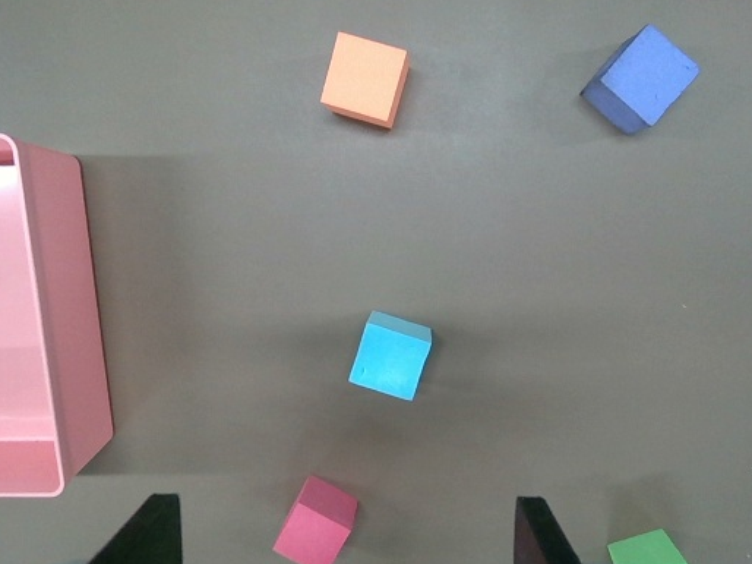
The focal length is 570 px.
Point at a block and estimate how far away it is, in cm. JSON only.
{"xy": [650, 72], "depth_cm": 46.2}
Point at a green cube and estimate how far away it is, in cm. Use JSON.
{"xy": [650, 555], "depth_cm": 55.7}
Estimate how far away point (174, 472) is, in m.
0.607
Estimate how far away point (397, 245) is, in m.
0.557
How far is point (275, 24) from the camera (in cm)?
53.4
